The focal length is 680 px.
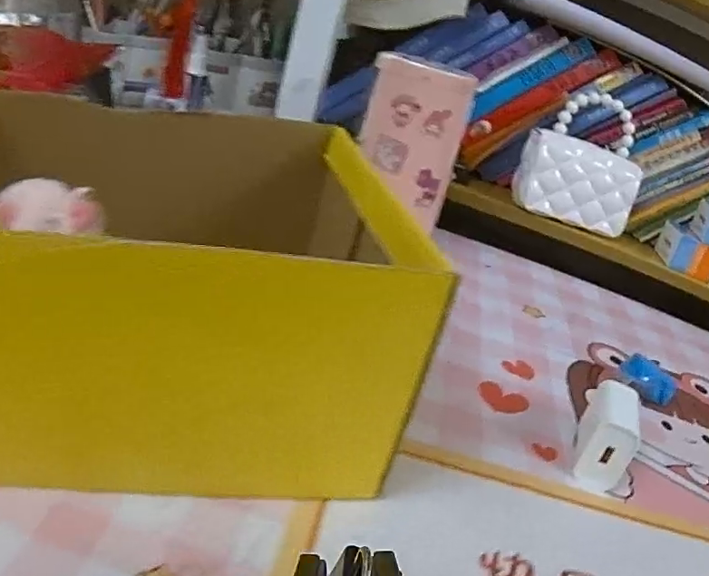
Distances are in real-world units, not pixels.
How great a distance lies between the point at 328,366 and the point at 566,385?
0.253 m

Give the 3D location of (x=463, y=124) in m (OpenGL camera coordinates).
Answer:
(0.089, 0.137, -0.549)

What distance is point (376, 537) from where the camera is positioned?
0.917 feet

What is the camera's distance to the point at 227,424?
25.7 cm

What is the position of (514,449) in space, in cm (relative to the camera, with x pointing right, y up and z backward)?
(9.1, -8.9, -36.7)

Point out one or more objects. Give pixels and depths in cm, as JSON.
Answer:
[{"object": "yellow cardboard box", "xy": [134, 361], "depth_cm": 23.4}, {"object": "white quilted purse", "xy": [578, 189], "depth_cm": 65.5}, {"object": "pink cylinder container", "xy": [415, 139], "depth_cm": 54.0}, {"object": "pink plush toy", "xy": [43, 211], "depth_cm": 25.9}]

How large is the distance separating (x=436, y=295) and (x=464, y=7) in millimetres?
483

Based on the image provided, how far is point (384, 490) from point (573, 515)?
105mm

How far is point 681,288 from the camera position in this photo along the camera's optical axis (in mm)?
665

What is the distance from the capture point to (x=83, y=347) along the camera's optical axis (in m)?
0.225

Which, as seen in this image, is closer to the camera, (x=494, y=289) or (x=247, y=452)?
(x=247, y=452)

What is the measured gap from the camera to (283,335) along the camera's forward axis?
24.3 cm

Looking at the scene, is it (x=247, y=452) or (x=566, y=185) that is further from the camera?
(x=566, y=185)

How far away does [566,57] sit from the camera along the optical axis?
0.671 meters

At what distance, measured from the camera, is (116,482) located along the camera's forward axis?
0.259 meters

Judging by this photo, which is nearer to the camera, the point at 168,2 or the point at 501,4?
the point at 501,4

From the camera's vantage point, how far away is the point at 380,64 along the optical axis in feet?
1.757

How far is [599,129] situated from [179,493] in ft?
1.899
